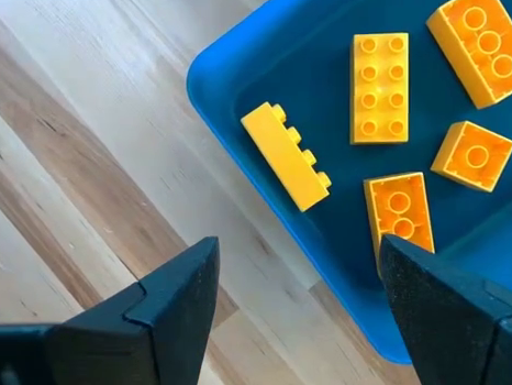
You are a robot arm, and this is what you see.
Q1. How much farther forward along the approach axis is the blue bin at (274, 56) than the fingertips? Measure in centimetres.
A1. 14.7

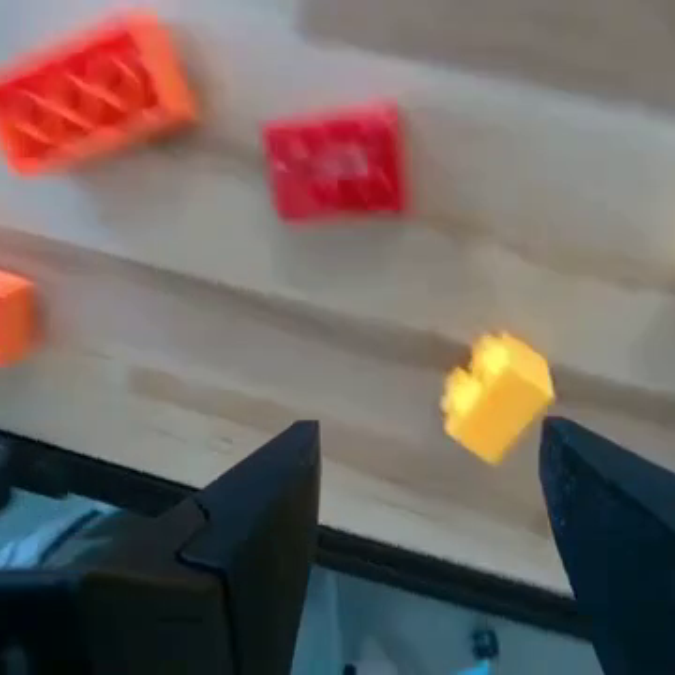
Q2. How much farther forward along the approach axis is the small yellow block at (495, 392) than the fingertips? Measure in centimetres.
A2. 7.9

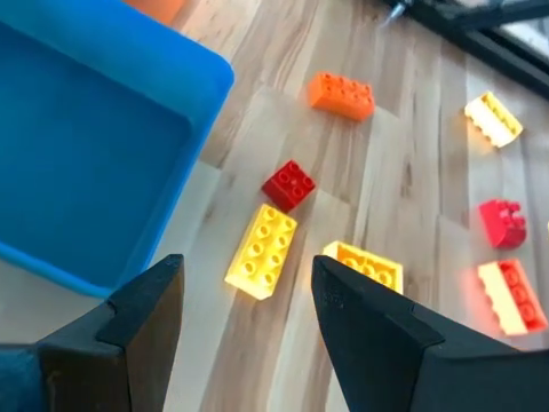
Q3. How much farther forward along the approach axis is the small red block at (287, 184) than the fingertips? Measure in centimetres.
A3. 19.4

